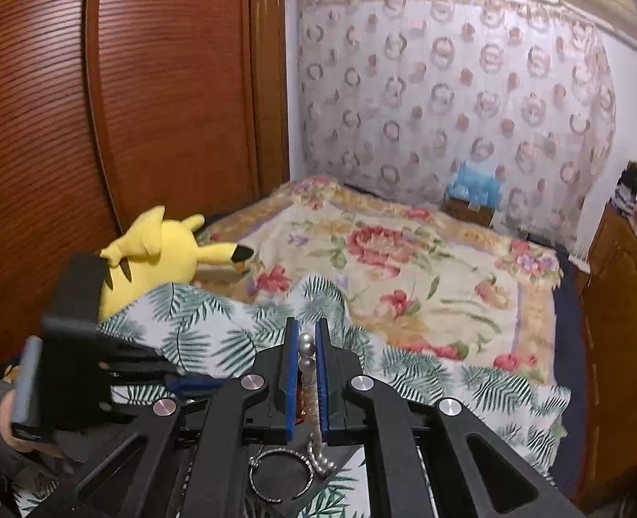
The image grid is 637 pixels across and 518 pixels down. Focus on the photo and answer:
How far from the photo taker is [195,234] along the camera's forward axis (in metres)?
0.954

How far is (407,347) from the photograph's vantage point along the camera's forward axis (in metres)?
0.649

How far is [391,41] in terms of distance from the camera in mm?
1404

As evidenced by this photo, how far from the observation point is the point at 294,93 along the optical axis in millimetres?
1992

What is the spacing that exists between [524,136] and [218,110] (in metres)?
1.728

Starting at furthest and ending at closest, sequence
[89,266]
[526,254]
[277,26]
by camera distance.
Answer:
1. [277,26]
2. [526,254]
3. [89,266]

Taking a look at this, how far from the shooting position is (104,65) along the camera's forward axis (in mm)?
528

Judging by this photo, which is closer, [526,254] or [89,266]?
[89,266]

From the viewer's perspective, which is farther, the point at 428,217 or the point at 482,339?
the point at 428,217

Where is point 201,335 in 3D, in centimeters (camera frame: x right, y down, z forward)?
(-16.2, 10.8, 36.1)

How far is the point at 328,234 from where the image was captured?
112.1 cm

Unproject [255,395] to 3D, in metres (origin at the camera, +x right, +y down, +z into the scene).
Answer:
(-0.018, 0.039, 0.073)

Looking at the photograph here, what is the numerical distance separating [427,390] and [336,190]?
41.64 inches

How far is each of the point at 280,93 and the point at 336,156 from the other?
0.678 metres

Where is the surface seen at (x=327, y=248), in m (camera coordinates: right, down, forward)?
(0.034, -0.039, 1.036)

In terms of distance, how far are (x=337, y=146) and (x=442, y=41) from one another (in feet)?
3.736

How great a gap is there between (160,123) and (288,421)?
42.07 inches

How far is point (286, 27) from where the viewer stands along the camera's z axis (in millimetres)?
1667

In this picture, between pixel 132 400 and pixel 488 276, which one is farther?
pixel 488 276

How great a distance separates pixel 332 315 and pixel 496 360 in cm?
46.3

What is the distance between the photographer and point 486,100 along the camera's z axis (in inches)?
51.85

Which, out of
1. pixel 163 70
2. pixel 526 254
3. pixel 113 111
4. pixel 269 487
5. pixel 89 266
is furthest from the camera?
pixel 526 254

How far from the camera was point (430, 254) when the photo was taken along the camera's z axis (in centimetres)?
100.4
